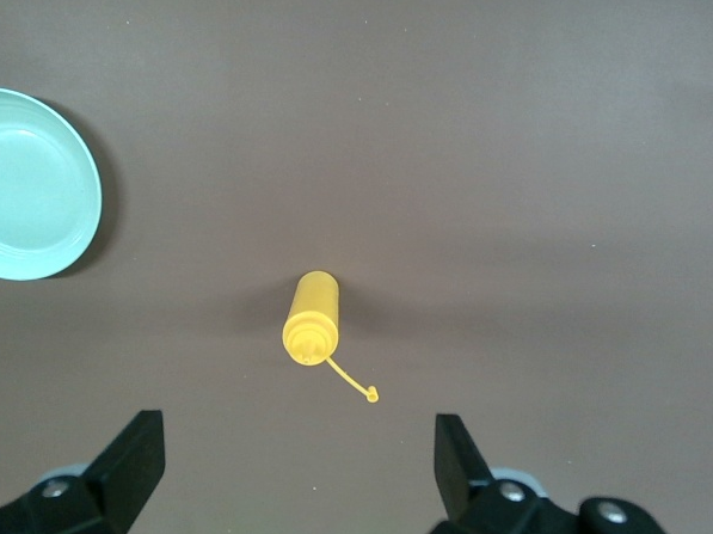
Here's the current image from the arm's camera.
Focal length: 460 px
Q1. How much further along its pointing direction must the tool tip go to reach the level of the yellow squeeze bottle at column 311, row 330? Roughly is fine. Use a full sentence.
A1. Measured along the approach axis, the fingertips are short of the yellow squeeze bottle at column 311, row 330 by 0.21 meters.

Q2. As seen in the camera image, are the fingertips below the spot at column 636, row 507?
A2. No.

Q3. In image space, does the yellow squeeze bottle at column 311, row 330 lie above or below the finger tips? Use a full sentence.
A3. The yellow squeeze bottle at column 311, row 330 appears above the finger tips in the photo.

